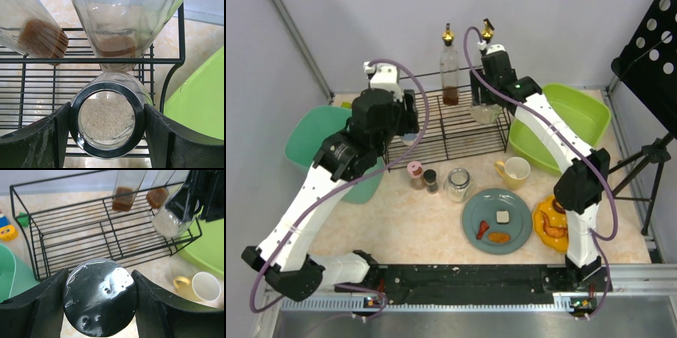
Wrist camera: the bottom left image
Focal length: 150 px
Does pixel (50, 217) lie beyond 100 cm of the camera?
no
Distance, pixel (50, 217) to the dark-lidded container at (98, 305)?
approximately 53.1 cm
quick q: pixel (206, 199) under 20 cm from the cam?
no
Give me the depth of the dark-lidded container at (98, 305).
approximately 11.0 cm
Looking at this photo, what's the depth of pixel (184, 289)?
approximately 48.1 cm
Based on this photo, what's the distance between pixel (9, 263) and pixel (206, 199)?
approximately 46.0 cm
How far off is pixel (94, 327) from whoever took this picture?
approximately 10.9 cm
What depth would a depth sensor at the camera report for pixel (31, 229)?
approximately 44.7 cm
